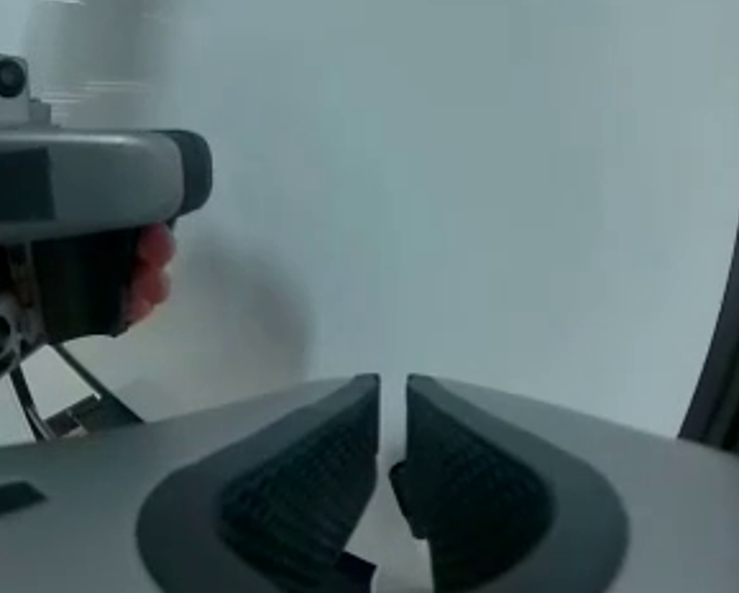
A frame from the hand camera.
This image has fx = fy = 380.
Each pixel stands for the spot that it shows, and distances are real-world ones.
The segment joining point [632, 203] and point [95, 323] has a length of 0.21 metres.
The segment joining point [395, 387] and point [175, 402] has a length of 0.22 metres.
The segment joining point [402, 62] and point [67, 215] has a length of 0.13 metres.
Point [402, 62] sits 0.14 metres from the camera.
The front-to-back separation from point [632, 203] back to point [95, 323] is 0.03 metres.
Relative to the camera, point [175, 402] sits at a depth of 0.32 metres.
In camera coordinates, point [395, 387] has a depth of 0.20 metres.
